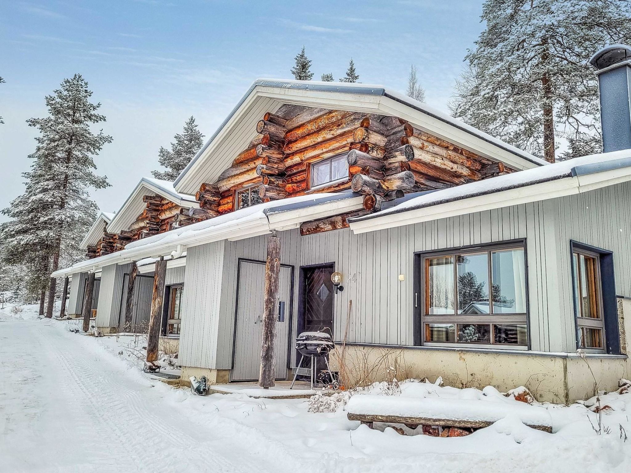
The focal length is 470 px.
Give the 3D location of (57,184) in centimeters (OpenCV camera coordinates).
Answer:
(-1422, -288, 2611)

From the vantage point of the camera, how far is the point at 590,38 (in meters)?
15.0

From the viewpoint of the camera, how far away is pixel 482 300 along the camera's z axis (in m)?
6.63

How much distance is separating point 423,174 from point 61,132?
2392 cm

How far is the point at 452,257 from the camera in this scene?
277 inches

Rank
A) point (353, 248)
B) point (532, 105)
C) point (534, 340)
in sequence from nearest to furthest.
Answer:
point (534, 340), point (353, 248), point (532, 105)

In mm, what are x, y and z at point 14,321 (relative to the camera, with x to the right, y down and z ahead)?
(-14632, 4132, 23062)

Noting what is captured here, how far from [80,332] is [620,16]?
21.7 meters

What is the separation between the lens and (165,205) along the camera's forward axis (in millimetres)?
17000

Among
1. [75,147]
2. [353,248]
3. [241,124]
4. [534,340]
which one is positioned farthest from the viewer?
[75,147]

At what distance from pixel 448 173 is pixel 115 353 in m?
9.59

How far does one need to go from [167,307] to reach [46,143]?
1767 centimetres

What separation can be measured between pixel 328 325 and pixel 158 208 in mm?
10408

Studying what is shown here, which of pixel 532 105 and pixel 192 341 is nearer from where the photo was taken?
pixel 192 341

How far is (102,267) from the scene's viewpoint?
19875 millimetres

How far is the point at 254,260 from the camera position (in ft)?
31.4

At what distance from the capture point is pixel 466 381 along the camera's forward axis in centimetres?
624

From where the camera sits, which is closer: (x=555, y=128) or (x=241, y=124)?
(x=241, y=124)

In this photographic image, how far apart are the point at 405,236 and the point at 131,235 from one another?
49.0 feet

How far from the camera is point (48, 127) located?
1045 inches

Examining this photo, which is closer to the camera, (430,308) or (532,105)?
(430,308)

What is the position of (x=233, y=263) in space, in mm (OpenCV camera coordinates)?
(-1601, 526, 9234)

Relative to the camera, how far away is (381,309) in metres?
7.77
